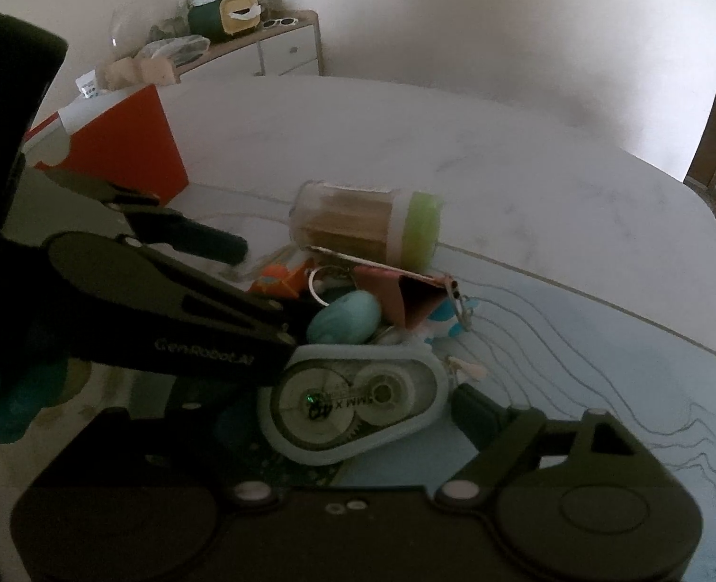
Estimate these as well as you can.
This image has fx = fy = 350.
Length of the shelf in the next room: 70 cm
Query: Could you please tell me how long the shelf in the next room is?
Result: The shelf in the next room is 70 cm long.
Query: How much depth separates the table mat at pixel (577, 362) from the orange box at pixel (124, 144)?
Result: 5.3 centimetres.
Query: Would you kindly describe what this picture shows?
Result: Dark gripper parts surround a cluster of small items on a pale tabletop, including a correction tape, a clear container and a smooth teal object, with a cabinet in the background.
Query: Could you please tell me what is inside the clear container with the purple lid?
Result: The lid is actually green rather than purple, and the clear container seems to hold something brown.
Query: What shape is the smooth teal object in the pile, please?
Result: It is rounded and oval, much like an egg.
